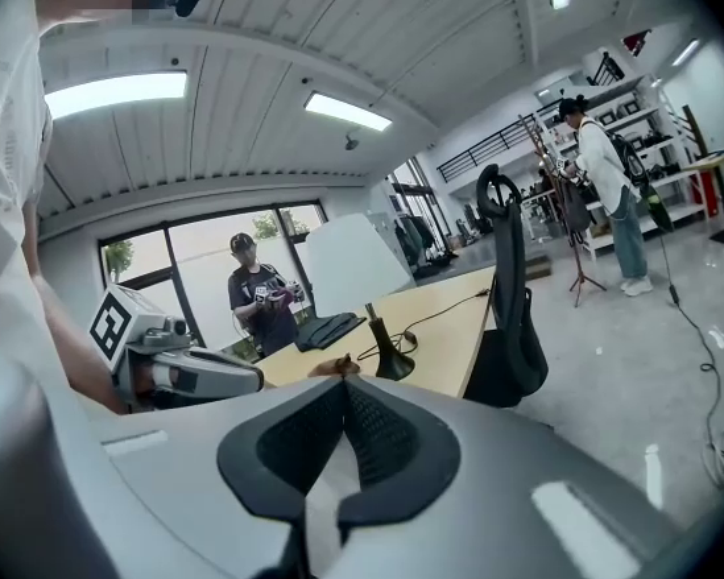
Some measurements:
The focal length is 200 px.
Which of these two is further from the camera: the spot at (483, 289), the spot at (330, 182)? spot at (330, 182)
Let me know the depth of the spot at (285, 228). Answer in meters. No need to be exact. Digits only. 3.0
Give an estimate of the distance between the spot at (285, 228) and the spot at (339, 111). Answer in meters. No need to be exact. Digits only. 2.0
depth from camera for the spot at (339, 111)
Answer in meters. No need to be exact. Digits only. 1.5
